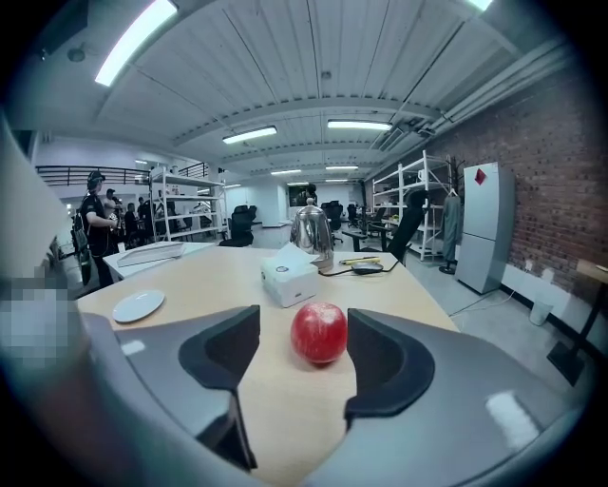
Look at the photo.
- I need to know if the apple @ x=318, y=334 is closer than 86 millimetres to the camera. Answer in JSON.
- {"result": false}
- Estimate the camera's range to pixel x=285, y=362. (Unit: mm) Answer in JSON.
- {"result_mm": 161}
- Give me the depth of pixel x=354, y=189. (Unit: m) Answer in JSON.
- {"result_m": 4.886}
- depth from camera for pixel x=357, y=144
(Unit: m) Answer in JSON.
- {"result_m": 3.554}
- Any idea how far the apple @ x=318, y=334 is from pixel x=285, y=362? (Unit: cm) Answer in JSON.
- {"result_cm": 7.6}
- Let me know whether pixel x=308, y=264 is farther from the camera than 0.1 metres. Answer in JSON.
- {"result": true}
